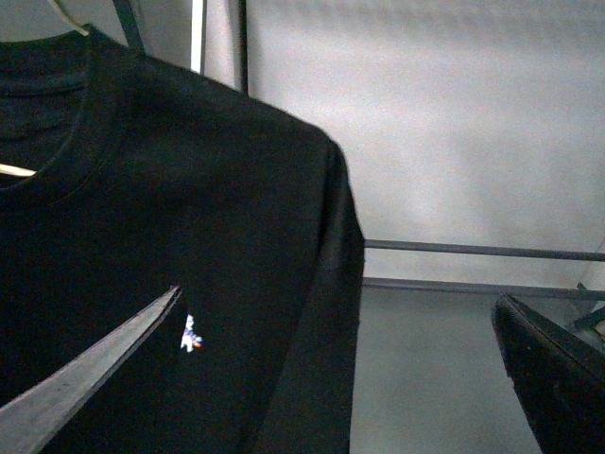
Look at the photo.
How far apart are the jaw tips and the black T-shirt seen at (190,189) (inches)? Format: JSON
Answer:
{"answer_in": 6.4}
